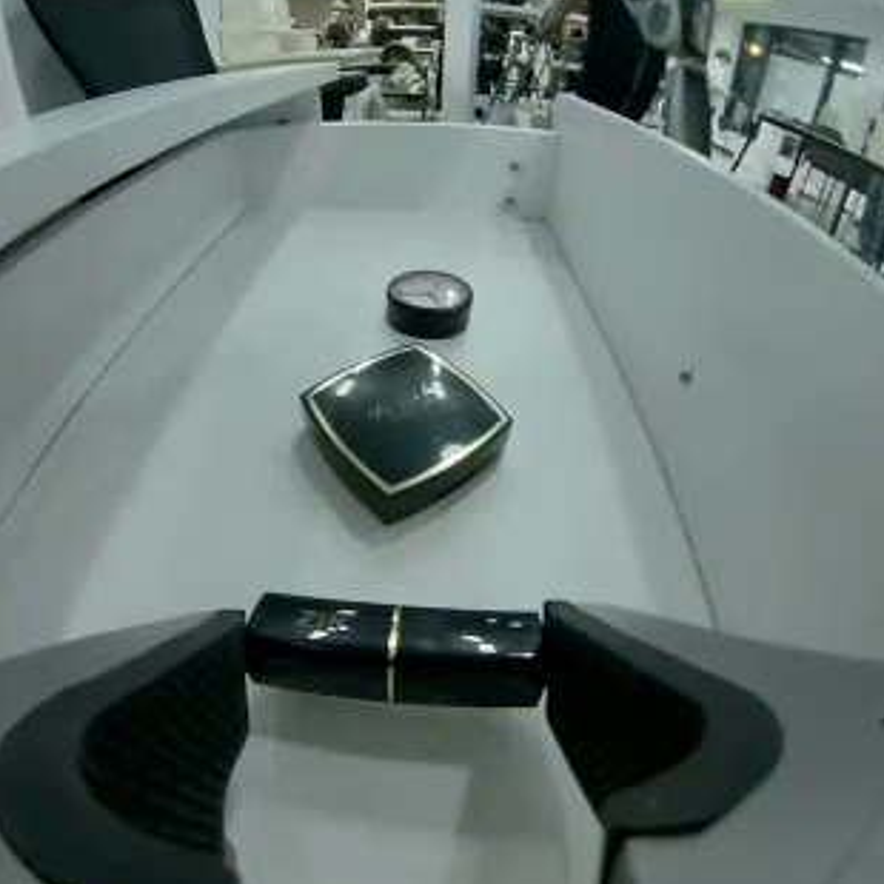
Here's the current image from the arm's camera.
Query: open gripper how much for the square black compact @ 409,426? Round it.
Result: 3 inches
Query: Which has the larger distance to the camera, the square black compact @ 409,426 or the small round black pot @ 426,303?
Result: the small round black pot
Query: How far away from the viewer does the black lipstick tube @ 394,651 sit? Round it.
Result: 4 inches
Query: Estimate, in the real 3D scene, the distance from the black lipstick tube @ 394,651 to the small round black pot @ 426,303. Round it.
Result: 7 inches
